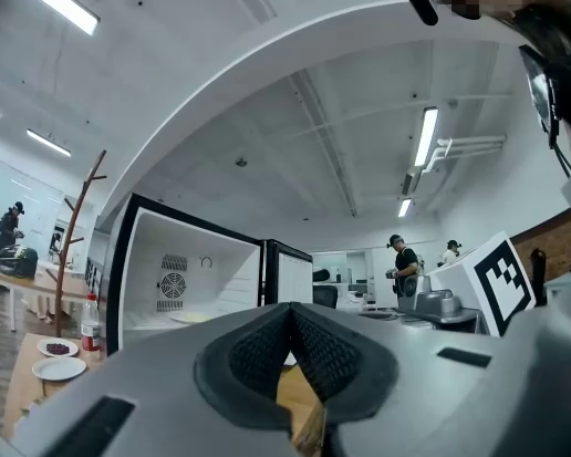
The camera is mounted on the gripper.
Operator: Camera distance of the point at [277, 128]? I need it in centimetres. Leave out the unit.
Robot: 241.5
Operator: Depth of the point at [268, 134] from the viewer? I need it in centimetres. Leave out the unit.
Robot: 251.2
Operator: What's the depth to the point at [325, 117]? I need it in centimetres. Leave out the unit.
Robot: 211.9
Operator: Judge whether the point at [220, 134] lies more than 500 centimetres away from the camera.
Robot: no
